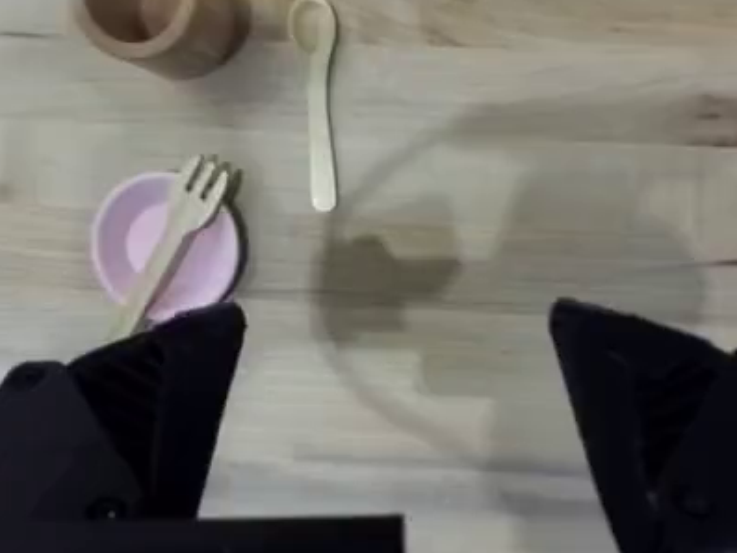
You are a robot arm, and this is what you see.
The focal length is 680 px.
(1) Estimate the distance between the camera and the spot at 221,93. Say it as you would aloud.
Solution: thirty-six centimetres
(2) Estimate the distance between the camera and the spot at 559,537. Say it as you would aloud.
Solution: thirty-seven centimetres
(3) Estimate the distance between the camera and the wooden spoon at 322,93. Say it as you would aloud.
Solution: thirty-five centimetres
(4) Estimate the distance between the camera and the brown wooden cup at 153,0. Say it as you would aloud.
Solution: thirty-five centimetres
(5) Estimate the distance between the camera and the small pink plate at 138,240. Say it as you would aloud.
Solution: thirty-seven centimetres
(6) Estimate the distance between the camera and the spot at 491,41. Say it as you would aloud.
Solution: thirty-four centimetres
